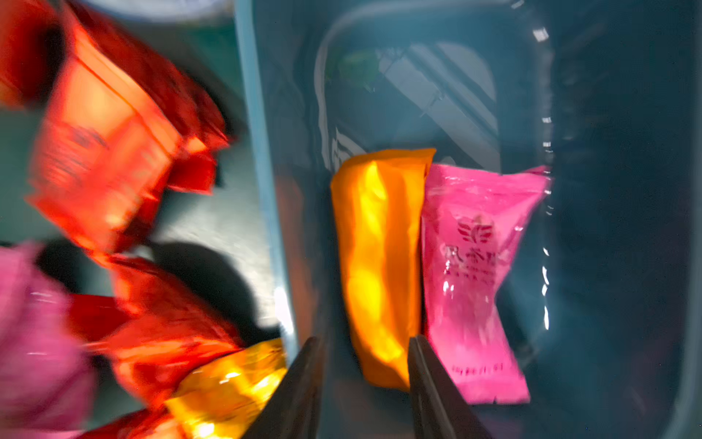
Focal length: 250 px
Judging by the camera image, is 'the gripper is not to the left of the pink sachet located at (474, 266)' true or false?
false

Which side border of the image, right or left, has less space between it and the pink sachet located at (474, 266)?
right

